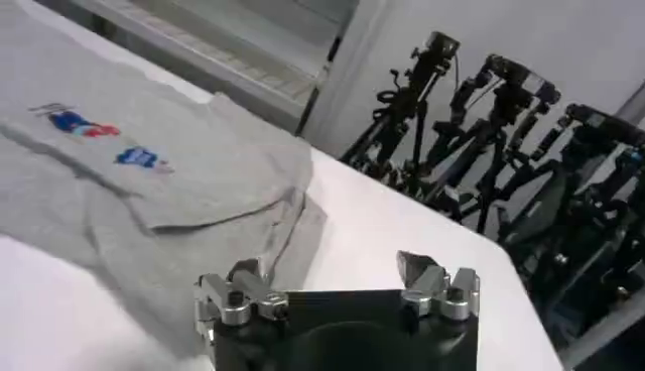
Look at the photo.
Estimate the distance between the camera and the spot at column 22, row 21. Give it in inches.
19.6 in
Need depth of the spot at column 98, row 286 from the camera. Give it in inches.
9.0 in
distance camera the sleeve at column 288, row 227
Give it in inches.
14.7 in
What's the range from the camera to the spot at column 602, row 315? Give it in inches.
43.9 in
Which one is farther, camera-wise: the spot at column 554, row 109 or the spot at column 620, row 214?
the spot at column 554, row 109
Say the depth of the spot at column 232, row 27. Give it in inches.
49.0 in
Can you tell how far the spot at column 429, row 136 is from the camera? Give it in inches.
52.7 in
